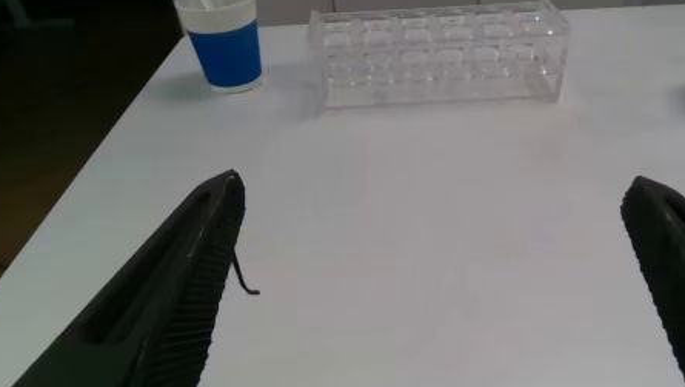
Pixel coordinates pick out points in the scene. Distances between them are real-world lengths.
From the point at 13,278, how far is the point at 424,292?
0.278 m

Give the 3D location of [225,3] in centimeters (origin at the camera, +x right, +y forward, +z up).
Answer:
(-11.8, 52.7, 19.4)

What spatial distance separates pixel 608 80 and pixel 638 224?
0.453 m

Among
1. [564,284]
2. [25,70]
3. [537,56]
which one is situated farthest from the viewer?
[25,70]

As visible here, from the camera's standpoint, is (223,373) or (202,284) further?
(223,373)

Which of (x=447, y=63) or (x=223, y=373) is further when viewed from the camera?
(x=447, y=63)

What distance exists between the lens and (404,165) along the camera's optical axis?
410 millimetres

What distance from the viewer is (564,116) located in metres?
0.445

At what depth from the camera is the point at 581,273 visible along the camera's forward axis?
30.3cm

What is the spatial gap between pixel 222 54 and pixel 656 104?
0.423m

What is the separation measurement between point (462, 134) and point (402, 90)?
0.262ft

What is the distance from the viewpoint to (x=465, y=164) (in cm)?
40.4

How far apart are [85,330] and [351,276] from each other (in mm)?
253

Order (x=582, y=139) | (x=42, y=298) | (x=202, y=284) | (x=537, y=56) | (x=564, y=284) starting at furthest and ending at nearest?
1. (x=537, y=56)
2. (x=582, y=139)
3. (x=42, y=298)
4. (x=564, y=284)
5. (x=202, y=284)

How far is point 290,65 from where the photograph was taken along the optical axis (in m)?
0.579

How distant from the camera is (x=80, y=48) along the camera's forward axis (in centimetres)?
270.9

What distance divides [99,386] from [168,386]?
0.013m

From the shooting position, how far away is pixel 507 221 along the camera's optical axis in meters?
0.347

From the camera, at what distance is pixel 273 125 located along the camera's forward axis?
18.86 inches

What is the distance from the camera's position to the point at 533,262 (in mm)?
315

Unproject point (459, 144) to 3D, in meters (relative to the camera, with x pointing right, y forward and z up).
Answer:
(0.102, 0.427, 0.043)

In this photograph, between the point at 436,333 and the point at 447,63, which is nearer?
the point at 436,333

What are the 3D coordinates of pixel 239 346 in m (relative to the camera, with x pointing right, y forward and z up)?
(-0.059, 0.292, -0.089)
